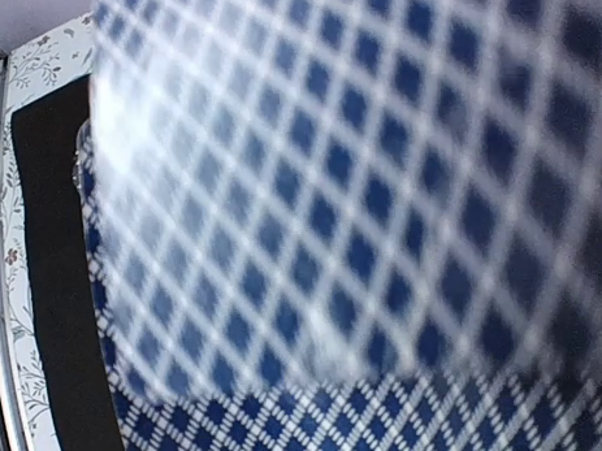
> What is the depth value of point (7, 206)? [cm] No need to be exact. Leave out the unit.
34
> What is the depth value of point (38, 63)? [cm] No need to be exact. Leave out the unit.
44
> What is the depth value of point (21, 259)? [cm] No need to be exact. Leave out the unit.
32
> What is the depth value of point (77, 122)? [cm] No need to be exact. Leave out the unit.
37
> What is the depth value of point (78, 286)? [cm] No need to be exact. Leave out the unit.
30
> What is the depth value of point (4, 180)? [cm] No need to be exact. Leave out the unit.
36
